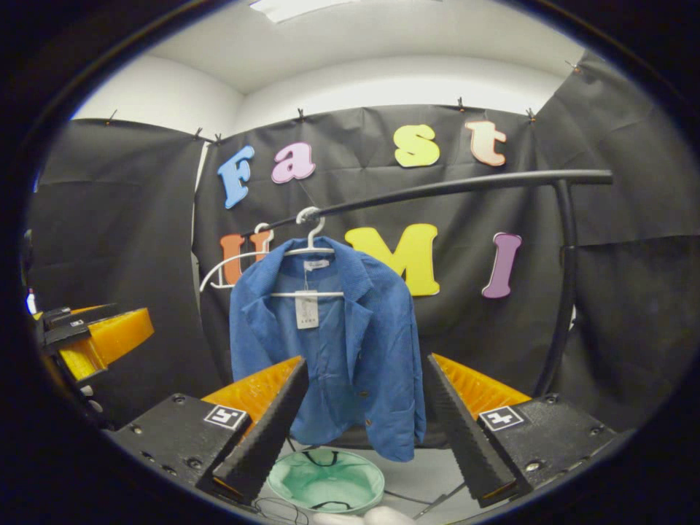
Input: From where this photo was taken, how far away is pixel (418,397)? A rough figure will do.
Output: 16 in
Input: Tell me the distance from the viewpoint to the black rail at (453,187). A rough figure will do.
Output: 10 in
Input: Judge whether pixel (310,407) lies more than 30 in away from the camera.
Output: no
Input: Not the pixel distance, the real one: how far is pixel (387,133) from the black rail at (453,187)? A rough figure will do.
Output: 34 in
